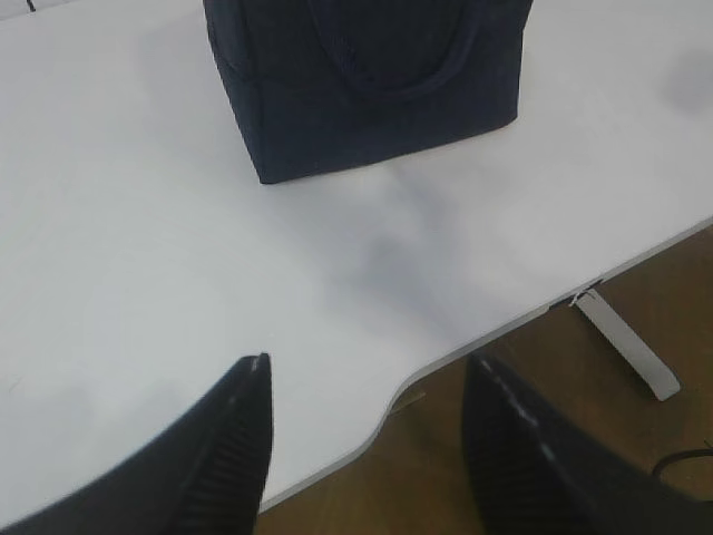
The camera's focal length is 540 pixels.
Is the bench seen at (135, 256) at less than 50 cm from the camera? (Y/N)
Y

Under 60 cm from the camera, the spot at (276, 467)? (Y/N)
Y

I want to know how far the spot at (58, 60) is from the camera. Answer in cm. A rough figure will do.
From the lens, the spot at (58, 60) is about 55 cm away.

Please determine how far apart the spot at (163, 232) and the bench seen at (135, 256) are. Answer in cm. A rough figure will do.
Between the spot at (163, 232) and the bench seen at (135, 256), the distance is 3 cm.

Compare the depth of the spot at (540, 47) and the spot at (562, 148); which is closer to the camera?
Between the spot at (540, 47) and the spot at (562, 148), the one closer to the camera is the spot at (562, 148).

